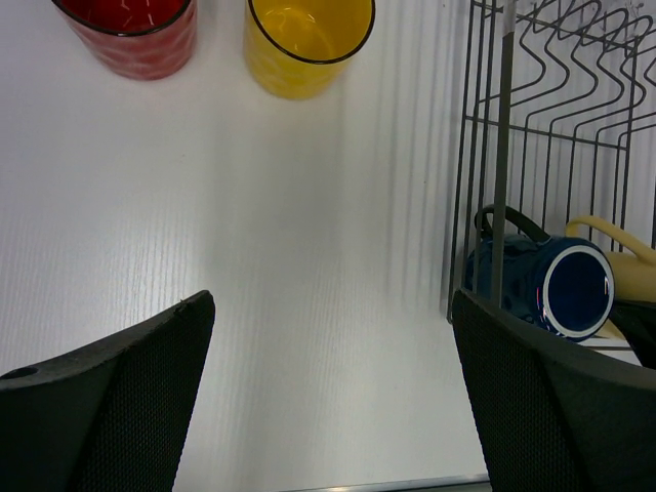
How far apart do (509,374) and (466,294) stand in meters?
0.041

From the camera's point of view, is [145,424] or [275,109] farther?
[275,109]

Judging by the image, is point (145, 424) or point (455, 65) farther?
point (455, 65)

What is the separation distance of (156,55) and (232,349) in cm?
22.8

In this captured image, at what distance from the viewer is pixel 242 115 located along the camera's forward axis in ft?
1.100

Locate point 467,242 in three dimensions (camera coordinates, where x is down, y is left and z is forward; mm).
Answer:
(-5, -127, 381)

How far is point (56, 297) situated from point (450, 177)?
35.1 cm

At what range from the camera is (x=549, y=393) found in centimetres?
8.0

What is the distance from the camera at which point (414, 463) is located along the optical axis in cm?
38.5

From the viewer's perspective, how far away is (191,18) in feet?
0.864

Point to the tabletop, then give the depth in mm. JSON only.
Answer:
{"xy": [306, 256], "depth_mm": 352}

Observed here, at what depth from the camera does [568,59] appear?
426 millimetres

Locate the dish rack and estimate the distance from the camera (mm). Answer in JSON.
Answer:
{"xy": [501, 154], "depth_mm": 277}

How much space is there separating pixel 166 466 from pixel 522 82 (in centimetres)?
45.1

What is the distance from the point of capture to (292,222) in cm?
34.8

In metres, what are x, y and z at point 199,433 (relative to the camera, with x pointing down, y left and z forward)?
(0.153, 0.111, 0.330)

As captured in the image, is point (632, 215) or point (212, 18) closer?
point (212, 18)

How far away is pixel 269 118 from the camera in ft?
1.121

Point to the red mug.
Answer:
(129,31)

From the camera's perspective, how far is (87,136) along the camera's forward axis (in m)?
0.304
